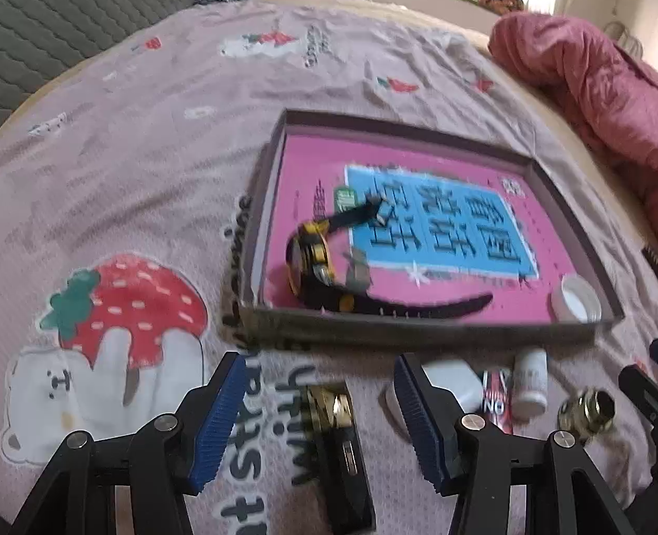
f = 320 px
The scene depth at the point at (544,227) is 282 mm.
The scene depth at the point at (589,240) is 239 mm.
The scene depth at the point at (324,45) is 507 mm.
The scene depth at the point at (337,292) is 168 mm.
The scene depth at the point at (373,97) is 391 mm.
The scene depth at the point at (49,257) is 175 mm.
